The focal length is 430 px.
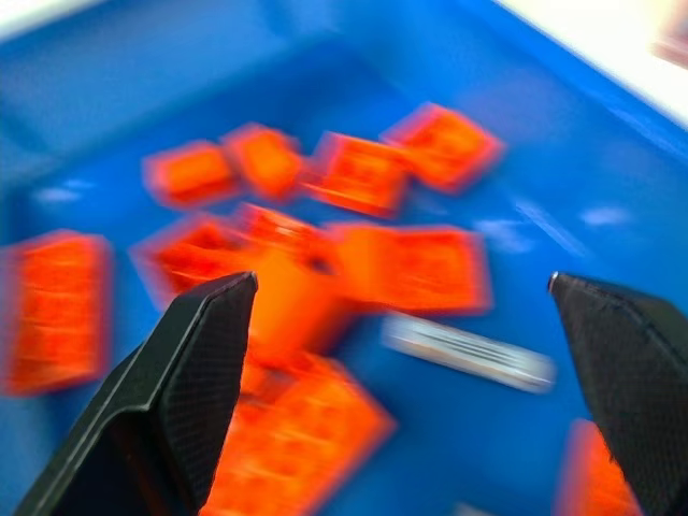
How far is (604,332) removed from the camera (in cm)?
8.0

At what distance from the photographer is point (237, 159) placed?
0.627 feet

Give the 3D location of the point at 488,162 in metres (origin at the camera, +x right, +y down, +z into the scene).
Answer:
(0.064, -0.041, 0.181)

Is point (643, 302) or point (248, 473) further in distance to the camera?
point (248, 473)

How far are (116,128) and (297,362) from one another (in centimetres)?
15.9

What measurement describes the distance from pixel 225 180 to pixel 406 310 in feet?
0.31

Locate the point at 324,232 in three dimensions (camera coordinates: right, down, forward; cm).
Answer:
(-0.7, -1.0, 17.7)

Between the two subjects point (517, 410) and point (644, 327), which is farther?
point (517, 410)

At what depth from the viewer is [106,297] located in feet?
0.56

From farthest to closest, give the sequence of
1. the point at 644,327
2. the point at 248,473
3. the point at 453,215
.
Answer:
the point at 453,215
the point at 248,473
the point at 644,327

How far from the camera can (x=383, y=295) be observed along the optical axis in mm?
149

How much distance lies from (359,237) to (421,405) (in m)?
0.06

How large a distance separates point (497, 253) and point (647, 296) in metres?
0.09

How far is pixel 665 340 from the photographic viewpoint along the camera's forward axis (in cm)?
6.6

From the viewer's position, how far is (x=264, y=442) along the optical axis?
12.9 centimetres

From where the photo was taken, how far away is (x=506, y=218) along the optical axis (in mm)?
173

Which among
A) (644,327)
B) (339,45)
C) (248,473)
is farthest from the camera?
(339,45)

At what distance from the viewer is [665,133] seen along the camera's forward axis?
11.8 cm

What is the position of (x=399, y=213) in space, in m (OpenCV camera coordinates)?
(0.025, -0.019, 0.179)

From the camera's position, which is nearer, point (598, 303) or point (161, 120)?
point (598, 303)

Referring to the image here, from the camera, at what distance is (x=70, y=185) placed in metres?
0.20

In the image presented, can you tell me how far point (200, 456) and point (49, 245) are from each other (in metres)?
0.15

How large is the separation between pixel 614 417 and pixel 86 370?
0.16 m
